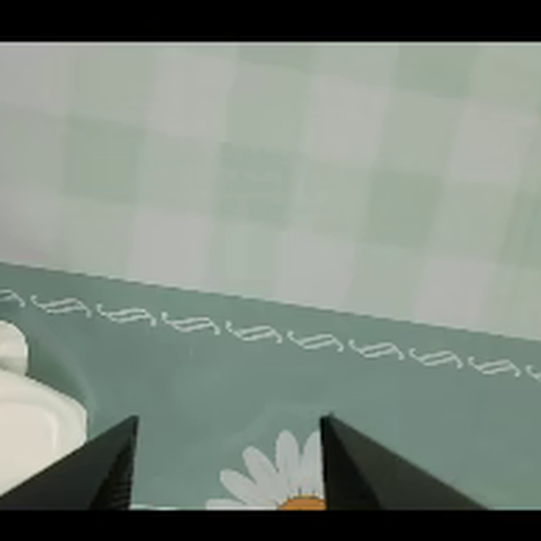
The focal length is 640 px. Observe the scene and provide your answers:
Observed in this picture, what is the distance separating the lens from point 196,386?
0.366 metres

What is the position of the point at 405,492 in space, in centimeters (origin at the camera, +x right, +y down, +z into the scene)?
(2.9, 4.8, 13.9)

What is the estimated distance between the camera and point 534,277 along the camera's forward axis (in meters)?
0.381

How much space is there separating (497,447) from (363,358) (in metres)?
0.104

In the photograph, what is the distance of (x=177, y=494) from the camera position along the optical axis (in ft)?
1.228

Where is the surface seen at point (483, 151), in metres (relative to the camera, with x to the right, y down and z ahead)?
(0.116, -0.064, 0.364)

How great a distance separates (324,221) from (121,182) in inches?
4.44

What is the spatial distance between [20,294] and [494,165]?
270 millimetres

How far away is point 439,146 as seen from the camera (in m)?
0.360

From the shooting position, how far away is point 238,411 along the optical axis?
0.372 meters

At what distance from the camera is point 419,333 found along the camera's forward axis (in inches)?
14.90

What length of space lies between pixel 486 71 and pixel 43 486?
0.315m

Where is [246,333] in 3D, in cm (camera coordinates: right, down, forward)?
(-1.4, 3.6, 36.4)

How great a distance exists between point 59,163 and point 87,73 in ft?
0.155

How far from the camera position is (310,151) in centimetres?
35.1

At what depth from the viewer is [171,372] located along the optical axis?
1.188 ft

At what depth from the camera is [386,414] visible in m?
0.384

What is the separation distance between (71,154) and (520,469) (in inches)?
12.78
